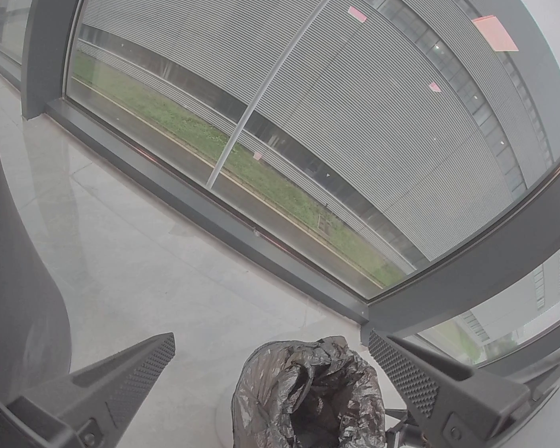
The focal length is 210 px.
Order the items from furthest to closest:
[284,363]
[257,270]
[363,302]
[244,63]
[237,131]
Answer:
[363,302], [257,270], [237,131], [244,63], [284,363]

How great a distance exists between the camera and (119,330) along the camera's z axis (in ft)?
0.954

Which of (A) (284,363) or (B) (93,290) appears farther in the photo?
(B) (93,290)

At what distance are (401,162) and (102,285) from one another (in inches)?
27.80

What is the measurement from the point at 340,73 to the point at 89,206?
0.641 meters

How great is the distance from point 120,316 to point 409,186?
0.706 m

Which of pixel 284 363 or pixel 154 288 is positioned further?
pixel 154 288

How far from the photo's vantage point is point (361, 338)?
2.110 ft

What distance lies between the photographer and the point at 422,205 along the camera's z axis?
489mm

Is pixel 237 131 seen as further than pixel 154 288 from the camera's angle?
Yes

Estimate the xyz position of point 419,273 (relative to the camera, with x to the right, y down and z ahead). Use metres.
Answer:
(0.462, 0.157, 0.597)

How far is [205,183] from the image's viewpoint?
0.574 meters

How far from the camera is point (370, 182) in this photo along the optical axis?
1.611 feet

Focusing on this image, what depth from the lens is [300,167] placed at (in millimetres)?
503

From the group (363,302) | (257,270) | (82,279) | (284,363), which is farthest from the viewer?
(363,302)

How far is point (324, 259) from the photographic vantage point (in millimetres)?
658

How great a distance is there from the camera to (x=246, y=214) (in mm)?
608

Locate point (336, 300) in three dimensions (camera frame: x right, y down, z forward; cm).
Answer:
(18.5, 24.9, 63.6)

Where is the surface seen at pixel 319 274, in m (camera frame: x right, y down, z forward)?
(0.131, 0.165, 0.660)

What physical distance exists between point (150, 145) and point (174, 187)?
0.542 feet

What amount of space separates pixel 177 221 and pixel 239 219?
0.177 meters

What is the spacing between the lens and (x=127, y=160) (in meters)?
0.477

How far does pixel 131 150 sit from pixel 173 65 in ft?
0.888
